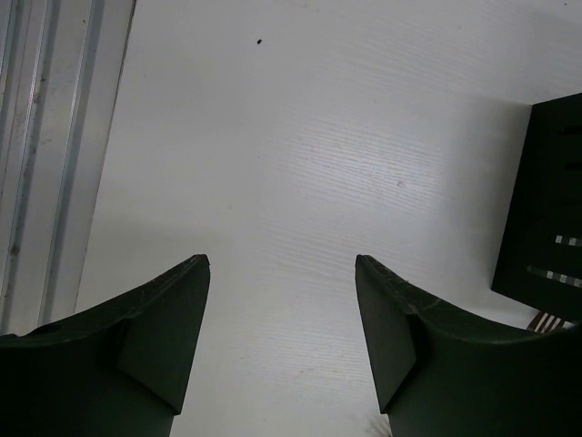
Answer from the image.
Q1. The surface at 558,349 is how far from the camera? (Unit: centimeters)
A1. 4.0 cm

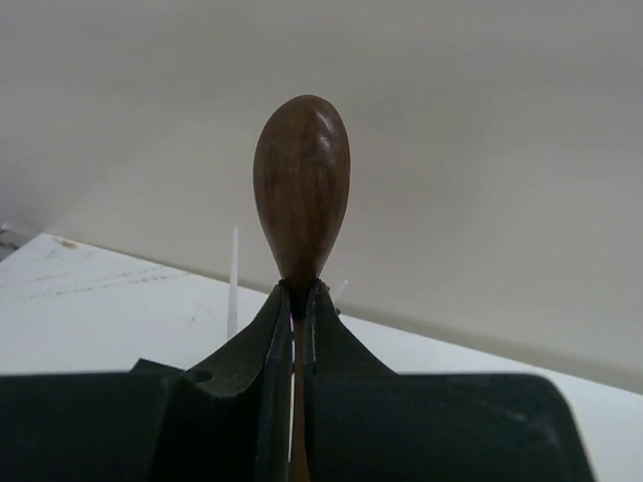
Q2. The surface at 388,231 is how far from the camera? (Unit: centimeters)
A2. 40.0 cm

